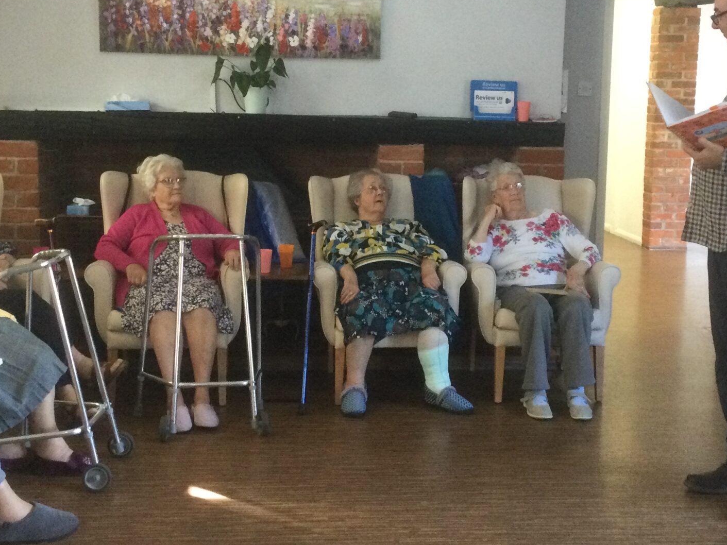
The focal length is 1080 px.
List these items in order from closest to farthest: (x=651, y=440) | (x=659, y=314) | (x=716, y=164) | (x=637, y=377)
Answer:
(x=716, y=164) → (x=651, y=440) → (x=637, y=377) → (x=659, y=314)

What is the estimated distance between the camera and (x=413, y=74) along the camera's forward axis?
5.93 metres

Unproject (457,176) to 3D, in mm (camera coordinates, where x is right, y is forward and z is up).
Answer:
(516, 5857, 522)

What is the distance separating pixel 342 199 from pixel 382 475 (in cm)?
160

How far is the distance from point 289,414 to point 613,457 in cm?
133

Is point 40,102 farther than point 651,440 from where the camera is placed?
Yes

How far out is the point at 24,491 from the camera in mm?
3541

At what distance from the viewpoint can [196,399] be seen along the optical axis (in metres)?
4.28

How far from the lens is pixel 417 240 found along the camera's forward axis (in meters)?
4.72

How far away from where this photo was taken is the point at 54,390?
3.99 m

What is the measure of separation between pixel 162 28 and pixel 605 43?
2.65 meters

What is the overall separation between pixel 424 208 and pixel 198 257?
3.99 ft

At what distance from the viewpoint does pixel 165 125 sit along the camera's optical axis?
5.48 m

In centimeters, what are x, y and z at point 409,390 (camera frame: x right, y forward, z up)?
(21, 488, -53)

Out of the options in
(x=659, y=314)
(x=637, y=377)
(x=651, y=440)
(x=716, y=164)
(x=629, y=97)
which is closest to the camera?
(x=716, y=164)

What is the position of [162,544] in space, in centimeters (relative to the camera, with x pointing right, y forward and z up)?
(-57, 313, -77)

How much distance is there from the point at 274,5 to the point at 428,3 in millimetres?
843

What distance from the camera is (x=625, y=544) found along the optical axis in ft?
10.4

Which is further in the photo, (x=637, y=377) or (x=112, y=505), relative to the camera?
(x=637, y=377)

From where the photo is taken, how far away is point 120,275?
4.49 metres

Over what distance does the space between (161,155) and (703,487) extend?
8.78ft

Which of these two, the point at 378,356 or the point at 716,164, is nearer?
the point at 716,164

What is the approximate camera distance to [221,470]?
3770 mm
